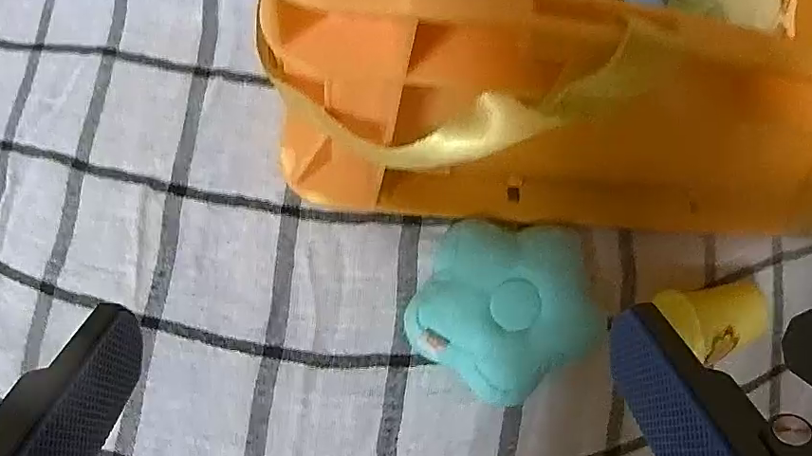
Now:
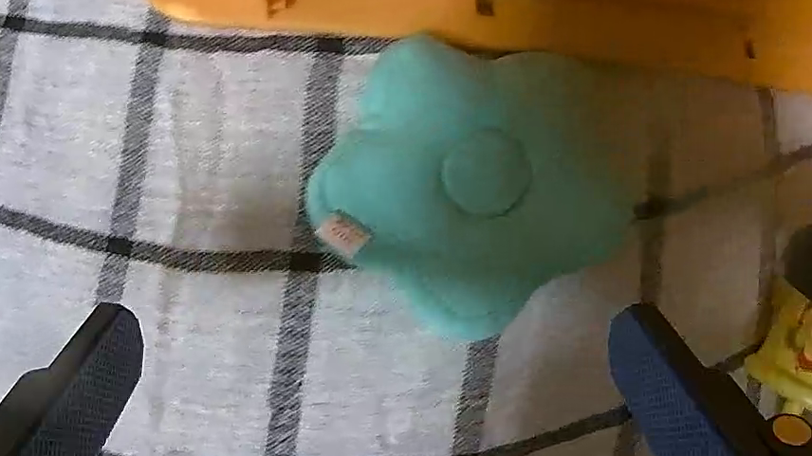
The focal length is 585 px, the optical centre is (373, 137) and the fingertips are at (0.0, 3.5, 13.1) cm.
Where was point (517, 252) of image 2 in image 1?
[535, 351]
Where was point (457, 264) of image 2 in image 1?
[499, 360]
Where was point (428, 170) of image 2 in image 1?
[480, 304]
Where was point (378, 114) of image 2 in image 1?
[449, 269]
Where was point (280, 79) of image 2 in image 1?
[379, 242]
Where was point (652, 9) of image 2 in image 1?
[624, 192]
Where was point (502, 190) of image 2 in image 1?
[525, 315]
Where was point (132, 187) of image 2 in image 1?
[280, 312]
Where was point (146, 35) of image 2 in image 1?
[285, 208]
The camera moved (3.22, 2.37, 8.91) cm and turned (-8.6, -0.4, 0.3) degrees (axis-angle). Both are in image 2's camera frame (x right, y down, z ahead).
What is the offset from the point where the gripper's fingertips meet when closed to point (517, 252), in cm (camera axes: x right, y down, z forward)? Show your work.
In image 1: (535, 351)
Lens distortion: too large to triangulate
Depth ≈ 13.5 cm
Right of the camera ≈ 3.4 cm
Down from the camera ≈ 2.8 cm
From the fingertips = (right, down, depth) - fingertips = (3.4, 2.8, 13.5) - (0.0, 3.5, 13.1) = (3.4, -0.7, 0.4) cm
Between the fingers? maybe
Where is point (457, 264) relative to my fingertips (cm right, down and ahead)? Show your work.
In image 1: (499, 360)
Lens distortion: too large to triangulate
Depth ≈ 13.3 cm
Right of the camera = (x - centre x) · depth / focal length = (457 - 373) · 13.3 / 585 = 1.9 cm
Down from the camera = (y - centre y) · depth / focal length = (264 - 137) · 13.3 / 585 = 2.9 cm
From the fingertips = (right, down, depth) - fingertips = (1.9, 2.9, 13.3) - (0.0, 3.5, 13.1) = (1.9, -0.6, 0.2) cm
Between the fingers? yes
